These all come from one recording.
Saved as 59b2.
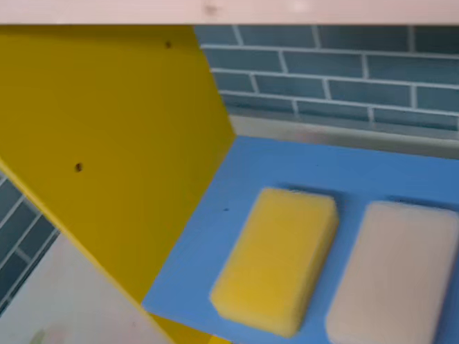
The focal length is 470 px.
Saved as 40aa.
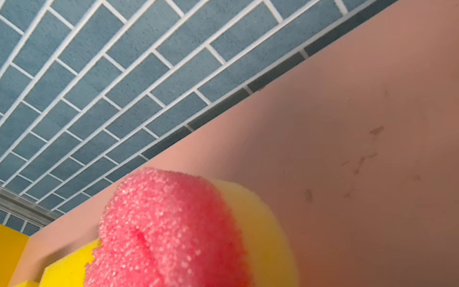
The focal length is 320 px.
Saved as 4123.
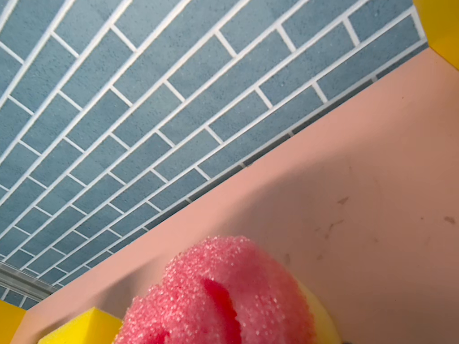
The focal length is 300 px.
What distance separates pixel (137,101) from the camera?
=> 43.4 cm
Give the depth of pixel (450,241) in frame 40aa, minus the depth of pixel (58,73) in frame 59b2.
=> -21.9 cm
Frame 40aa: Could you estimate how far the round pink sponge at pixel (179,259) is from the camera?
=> 8.4 cm
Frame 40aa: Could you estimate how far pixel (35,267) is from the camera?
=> 32.9 cm
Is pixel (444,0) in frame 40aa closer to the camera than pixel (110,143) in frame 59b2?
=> yes
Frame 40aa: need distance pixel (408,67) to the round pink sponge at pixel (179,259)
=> 13.3 cm
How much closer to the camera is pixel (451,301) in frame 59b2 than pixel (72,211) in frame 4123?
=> 26.9 cm
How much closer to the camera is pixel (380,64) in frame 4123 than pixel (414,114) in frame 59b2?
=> 26.9 cm
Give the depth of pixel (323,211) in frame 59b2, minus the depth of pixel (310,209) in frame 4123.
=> 21.0 cm
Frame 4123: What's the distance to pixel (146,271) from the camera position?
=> 24.2 cm
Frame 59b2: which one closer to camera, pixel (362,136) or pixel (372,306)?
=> pixel (372,306)
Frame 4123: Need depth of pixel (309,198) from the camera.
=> 16.9 cm
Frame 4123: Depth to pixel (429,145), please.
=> 13.7 cm
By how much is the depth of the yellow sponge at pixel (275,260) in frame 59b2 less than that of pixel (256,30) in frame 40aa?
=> 5.6 cm
